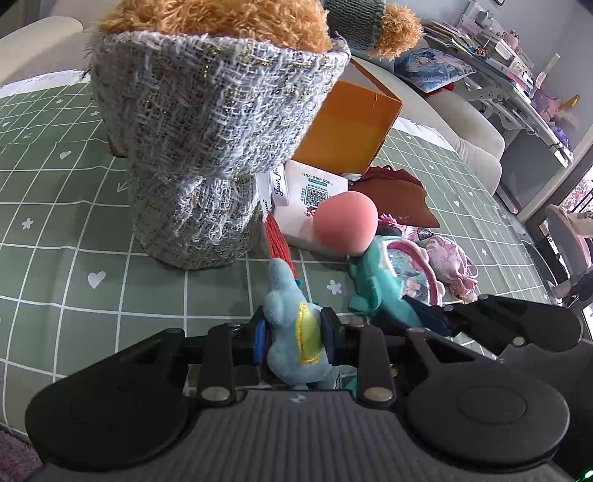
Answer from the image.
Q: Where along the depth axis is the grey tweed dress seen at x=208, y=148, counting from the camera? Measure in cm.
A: 10.1 centimetres
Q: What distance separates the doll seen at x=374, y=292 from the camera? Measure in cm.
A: 19.7 centimetres
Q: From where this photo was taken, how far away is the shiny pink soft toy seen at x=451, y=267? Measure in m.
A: 0.256 metres
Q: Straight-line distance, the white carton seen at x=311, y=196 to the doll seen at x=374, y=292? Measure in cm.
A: 11.1 centimetres
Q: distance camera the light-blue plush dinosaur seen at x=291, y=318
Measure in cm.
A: 12.0 centimetres
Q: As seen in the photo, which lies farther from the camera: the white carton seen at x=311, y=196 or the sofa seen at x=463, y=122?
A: The sofa
